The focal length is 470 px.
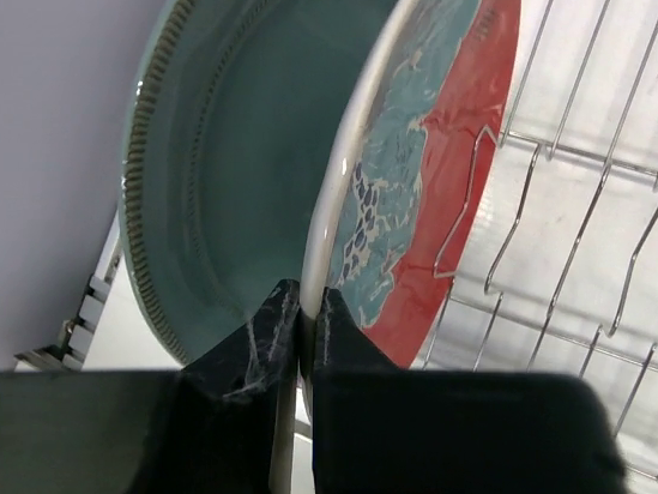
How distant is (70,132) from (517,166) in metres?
0.320

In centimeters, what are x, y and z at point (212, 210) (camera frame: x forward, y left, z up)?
(17.1, 4.2, 1.3)

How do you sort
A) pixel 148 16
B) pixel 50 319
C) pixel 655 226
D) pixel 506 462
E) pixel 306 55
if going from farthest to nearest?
pixel 50 319, pixel 148 16, pixel 655 226, pixel 306 55, pixel 506 462

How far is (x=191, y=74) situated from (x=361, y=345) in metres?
0.098

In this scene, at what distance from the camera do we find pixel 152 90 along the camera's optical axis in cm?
12.8

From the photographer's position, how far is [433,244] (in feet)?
0.856

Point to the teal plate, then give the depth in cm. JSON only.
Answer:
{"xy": [247, 155], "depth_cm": 17.9}

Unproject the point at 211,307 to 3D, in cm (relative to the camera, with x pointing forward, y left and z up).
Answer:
(16.9, 4.2, -2.2)

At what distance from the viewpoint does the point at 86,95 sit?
13.48 inches

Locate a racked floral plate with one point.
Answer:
(426, 191)

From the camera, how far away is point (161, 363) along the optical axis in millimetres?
382

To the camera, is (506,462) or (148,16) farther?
(148,16)

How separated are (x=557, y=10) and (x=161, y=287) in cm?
30.5

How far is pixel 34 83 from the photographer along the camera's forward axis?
0.303 m

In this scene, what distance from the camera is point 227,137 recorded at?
0.552 feet

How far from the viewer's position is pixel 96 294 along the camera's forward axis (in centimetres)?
40.5

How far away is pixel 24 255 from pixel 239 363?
35.1 cm

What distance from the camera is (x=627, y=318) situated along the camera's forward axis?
30.3cm

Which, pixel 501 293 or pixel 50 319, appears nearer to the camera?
pixel 501 293
